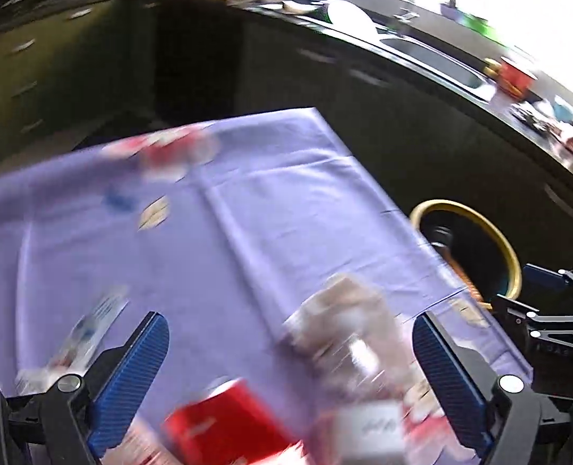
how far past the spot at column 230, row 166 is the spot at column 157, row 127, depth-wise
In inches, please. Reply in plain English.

47.7 inches, approximately.

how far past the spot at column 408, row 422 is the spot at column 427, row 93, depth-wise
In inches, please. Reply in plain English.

18.6 inches, approximately.

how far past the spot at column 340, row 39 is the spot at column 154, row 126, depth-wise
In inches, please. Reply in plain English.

34.4 inches, approximately.

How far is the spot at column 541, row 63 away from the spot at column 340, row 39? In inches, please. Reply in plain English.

They're about 32.0 inches apart.

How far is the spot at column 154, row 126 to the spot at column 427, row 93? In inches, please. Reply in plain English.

Straight line: 57.6 inches.

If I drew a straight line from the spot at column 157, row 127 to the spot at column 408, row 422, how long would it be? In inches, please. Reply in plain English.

~70.3 inches

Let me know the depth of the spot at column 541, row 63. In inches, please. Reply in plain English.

The camera is 32.4 inches from the spot at column 541, row 63.

